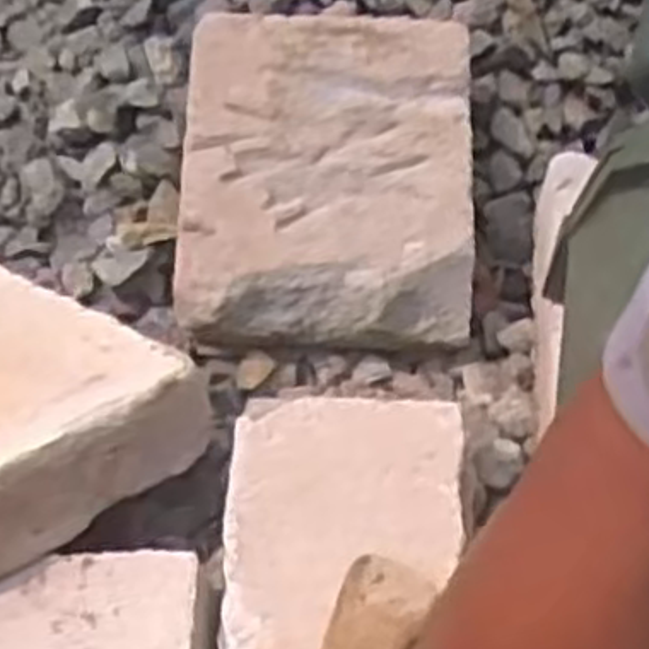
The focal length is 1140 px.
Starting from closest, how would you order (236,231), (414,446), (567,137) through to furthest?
(414,446)
(236,231)
(567,137)

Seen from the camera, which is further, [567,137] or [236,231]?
[567,137]

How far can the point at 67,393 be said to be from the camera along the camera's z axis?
0.562 m

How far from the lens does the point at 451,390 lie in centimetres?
69.1

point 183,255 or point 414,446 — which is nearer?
point 414,446

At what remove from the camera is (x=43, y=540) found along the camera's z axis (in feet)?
1.889

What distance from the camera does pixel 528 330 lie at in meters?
0.692

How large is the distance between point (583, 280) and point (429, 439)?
0.118m

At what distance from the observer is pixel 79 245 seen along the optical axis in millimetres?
732

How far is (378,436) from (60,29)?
36.6 centimetres

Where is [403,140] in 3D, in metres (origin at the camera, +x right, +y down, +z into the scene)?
(0.046, -0.107, 0.652)

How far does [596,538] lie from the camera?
308mm

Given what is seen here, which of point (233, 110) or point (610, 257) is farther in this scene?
point (233, 110)

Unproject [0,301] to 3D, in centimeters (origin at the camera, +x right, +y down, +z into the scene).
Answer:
(-17.3, -1.3, 61.5)

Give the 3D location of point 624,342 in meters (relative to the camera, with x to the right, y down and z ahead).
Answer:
(0.079, 0.004, 0.304)

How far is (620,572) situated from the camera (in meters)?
0.310

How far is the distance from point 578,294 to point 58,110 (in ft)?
1.264

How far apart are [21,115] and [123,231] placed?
0.134 meters

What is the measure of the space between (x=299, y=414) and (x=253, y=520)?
5.6 cm

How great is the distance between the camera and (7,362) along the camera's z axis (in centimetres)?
58.3

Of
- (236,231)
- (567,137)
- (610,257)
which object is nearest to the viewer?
(610,257)

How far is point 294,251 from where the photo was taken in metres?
0.635

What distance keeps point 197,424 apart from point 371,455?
91 mm
